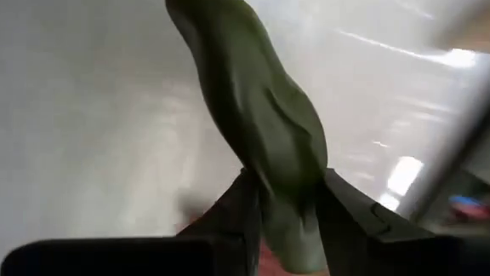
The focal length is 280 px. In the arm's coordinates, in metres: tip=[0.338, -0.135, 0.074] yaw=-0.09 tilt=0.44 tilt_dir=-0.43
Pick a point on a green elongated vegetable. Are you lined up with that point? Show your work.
Green elongated vegetable: at (253, 106)
Where the gripper would land: (288, 181)
Error right in the picture ≈ -0.014 m
Error up in the picture ≈ 0.033 m
Picture right, in the arm's axes = (cos(yaw), sin(yaw)) = (cos(-0.09), sin(-0.09)) = (0.996, -0.090)
Picture up, in the arm's axes = (-sin(yaw), cos(yaw)) = (0.090, 0.996)
Move = error right × picture right + error up × picture up = -0.014 × (0.996, -0.090) + 0.033 × (0.090, 0.996) = (-0.011, 0.034) m
New position = tip + move = (0.338, -0.135) + (-0.011, 0.034) = (0.327, -0.101) m
Length of the move = √((-0.011)² + 0.034²) = 0.036 m
Lined up (within 0.02 m)? 0.036 ≥ 0.02, so no
